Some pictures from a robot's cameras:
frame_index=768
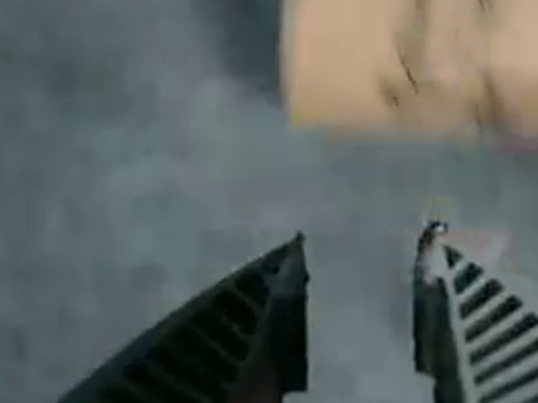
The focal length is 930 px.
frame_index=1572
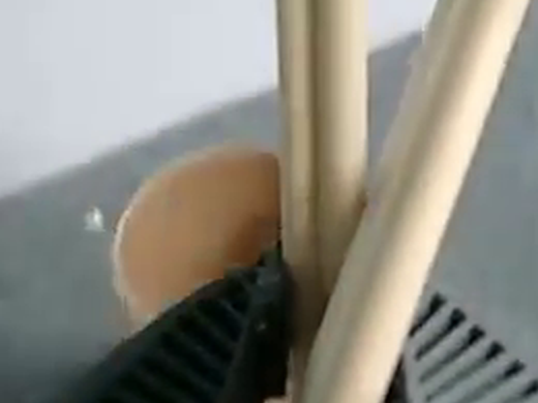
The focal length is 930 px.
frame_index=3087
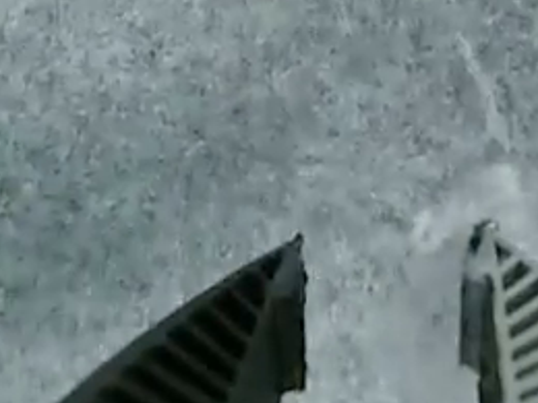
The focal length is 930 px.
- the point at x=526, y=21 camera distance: 6.7 inches
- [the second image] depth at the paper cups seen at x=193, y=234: 12.3 inches
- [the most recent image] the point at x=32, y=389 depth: 7.3 inches
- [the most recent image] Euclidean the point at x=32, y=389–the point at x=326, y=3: 3.6 inches
